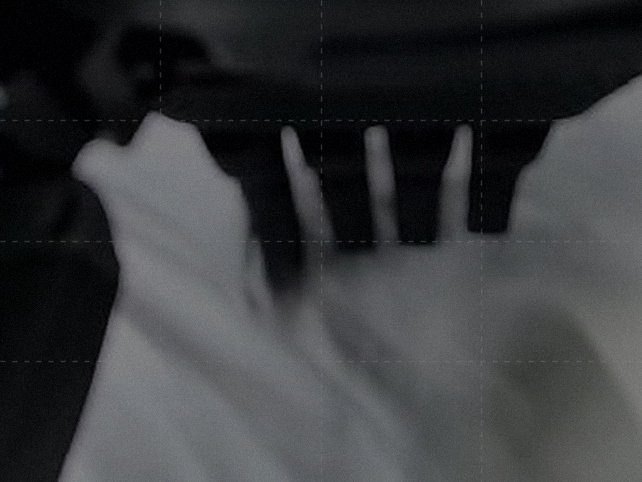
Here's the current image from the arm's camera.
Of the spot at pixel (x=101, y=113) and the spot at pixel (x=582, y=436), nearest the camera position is the spot at pixel (x=101, y=113).
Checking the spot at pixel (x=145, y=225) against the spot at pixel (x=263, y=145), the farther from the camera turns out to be the spot at pixel (x=145, y=225).
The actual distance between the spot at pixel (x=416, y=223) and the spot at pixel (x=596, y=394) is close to 8.0 cm.
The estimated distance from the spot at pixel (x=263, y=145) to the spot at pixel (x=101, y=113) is 4.4 cm.
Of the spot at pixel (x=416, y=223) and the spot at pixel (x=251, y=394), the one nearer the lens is the spot at pixel (x=416, y=223).
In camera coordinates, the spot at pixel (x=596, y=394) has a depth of 17.2 cm.
